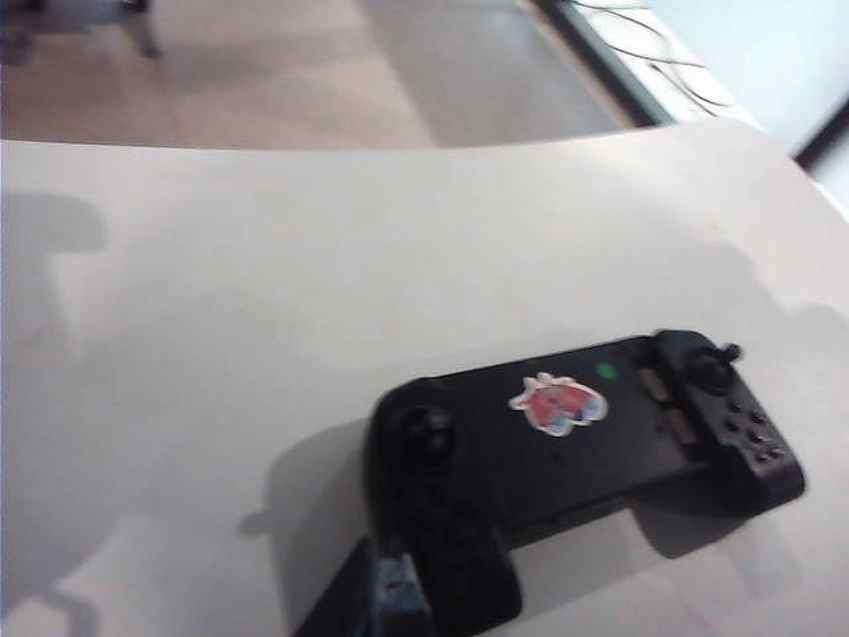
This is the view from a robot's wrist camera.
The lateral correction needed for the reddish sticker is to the right.
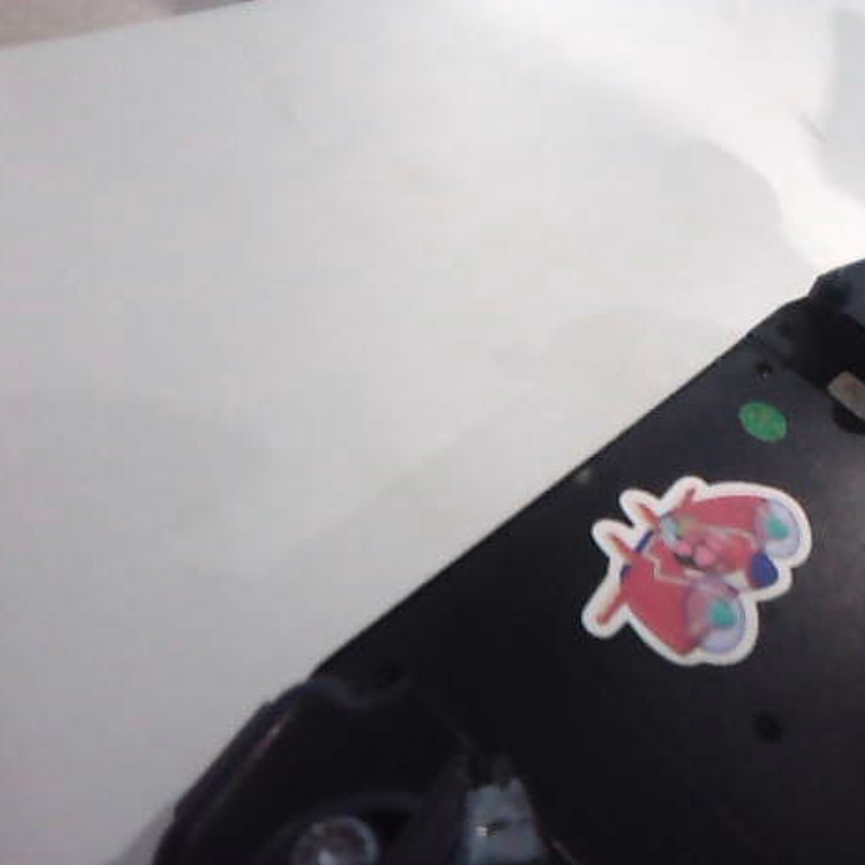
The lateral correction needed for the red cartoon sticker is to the right.
